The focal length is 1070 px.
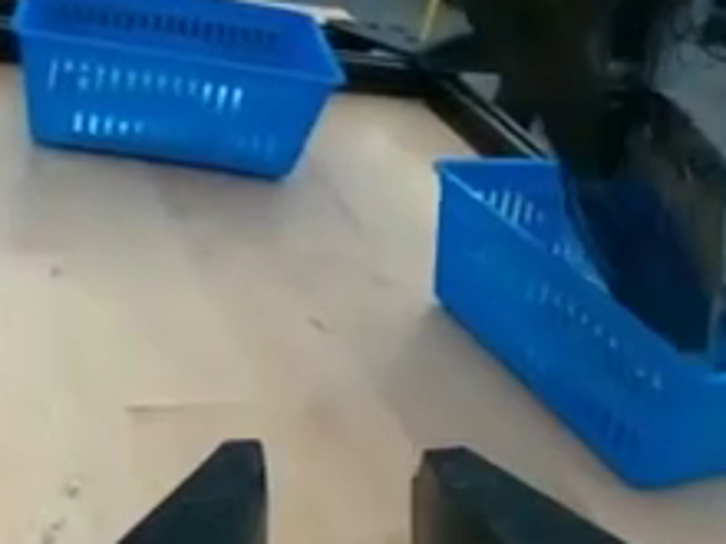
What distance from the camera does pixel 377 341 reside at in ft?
1.38

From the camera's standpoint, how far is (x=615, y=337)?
36.6 cm

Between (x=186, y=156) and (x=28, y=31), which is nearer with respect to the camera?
(x=28, y=31)

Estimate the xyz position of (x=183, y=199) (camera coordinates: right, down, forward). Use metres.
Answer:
(-0.083, -0.033, 0.484)

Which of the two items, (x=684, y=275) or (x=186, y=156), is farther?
(x=186, y=156)

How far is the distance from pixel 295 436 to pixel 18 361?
9.5 cm

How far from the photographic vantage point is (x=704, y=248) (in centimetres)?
36.3

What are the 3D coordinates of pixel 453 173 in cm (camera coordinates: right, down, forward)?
(3.4, -3.9, 43.4)

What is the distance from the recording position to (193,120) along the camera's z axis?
0.50 m

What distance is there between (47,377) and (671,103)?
0.22 meters

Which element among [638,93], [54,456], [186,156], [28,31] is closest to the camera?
[54,456]

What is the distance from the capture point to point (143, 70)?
0.49 m

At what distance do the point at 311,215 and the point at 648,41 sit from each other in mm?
196

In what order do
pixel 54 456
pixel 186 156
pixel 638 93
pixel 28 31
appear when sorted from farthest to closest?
1. pixel 186 156
2. pixel 28 31
3. pixel 638 93
4. pixel 54 456

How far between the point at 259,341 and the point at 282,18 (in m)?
0.24

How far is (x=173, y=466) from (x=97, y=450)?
2.4 centimetres

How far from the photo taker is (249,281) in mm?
435

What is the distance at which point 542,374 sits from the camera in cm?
40.0

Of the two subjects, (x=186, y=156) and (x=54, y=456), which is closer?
(x=54, y=456)

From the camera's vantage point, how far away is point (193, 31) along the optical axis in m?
0.57

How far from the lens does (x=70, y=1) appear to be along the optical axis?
54.5 cm

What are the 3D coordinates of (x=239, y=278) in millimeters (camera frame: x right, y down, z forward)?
(-52, 3, 436)

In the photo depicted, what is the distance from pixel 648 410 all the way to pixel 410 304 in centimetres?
12.3
